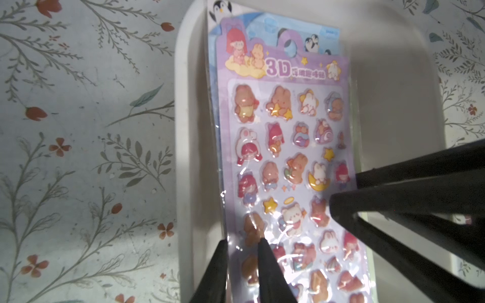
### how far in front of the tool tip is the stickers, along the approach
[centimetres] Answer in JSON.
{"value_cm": 3.1}

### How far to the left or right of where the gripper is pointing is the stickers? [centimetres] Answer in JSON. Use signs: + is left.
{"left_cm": -2.7}

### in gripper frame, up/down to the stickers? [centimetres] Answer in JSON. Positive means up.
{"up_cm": 4.3}

